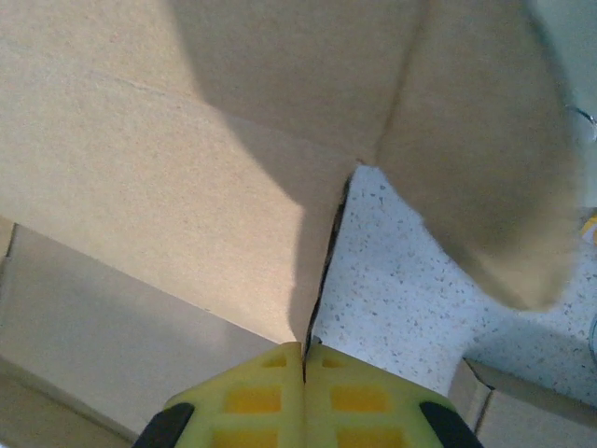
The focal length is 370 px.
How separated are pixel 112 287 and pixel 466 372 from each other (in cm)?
27.8

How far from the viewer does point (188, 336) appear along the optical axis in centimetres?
28.9

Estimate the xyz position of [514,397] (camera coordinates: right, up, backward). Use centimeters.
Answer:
(12.3, -9.7, -20.7)

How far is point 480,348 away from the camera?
10.23 inches

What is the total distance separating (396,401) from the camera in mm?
64

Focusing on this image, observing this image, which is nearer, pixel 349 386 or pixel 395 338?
pixel 349 386

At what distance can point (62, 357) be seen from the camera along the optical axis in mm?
314

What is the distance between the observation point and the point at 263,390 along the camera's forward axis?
72 millimetres

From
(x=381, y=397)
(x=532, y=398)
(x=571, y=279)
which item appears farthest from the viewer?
(x=571, y=279)

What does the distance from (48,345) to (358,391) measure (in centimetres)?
34.4

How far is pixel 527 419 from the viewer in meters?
0.204

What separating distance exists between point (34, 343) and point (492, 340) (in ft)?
1.236

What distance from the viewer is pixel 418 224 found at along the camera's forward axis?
0.273 metres

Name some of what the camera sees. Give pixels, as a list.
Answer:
- paper box (140, 187)

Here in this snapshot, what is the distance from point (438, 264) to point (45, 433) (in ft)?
1.053

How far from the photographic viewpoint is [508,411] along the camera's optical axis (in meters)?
0.206

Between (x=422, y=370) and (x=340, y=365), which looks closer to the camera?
(x=340, y=365)

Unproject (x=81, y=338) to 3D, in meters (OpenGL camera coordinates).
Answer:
(-0.187, -0.095, -0.311)
